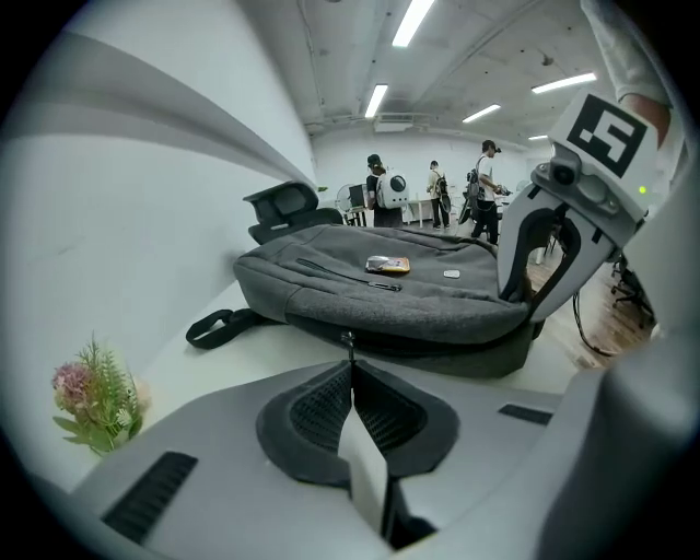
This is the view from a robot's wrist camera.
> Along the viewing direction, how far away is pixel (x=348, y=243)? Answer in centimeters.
It's roughly 32.1 cm from the lens.
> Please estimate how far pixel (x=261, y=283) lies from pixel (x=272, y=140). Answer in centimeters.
Close to 149.3 cm.
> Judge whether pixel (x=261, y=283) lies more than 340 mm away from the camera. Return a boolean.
false
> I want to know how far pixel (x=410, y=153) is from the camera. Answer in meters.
About 3.791 m.
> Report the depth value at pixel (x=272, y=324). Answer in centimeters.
24.0 cm, roughly.
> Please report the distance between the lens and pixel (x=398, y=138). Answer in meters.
Maybe 3.642 m.
